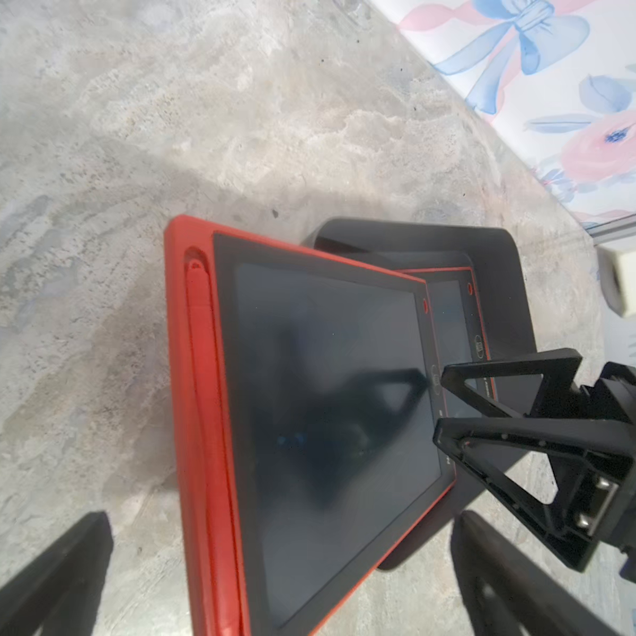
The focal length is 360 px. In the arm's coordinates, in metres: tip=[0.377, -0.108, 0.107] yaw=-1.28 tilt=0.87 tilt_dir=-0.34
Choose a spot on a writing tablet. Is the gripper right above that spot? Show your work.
Writing tablet: at (312, 469)
Going straight down, the gripper lands at: (254, 511)
Gap right in the image ≈ 0.030 m
Gap up in the image ≈ 0.007 m
Image right, in the arm's axes = (cos(yaw), sin(yaw)) = (cos(-1.28), sin(-1.28)) = (0.287, -0.958)
Image up, in the arm's axes = (-sin(yaw), cos(yaw)) = (0.958, 0.287)
Move = gap right * image right + gap up * image up = 0.030 * (0.287, -0.958) + 0.007 * (0.958, 0.287) = (0.015, -0.027) m
Goal = tip + move = (0.377, -0.108) + (0.015, -0.027) = (0.392, -0.135) m
Distance to move = sqrt(0.015^2 + (-0.027)^2) = 0.031 m
Lined up (within 0.02 m)? 0.031 >= 0.02, so no
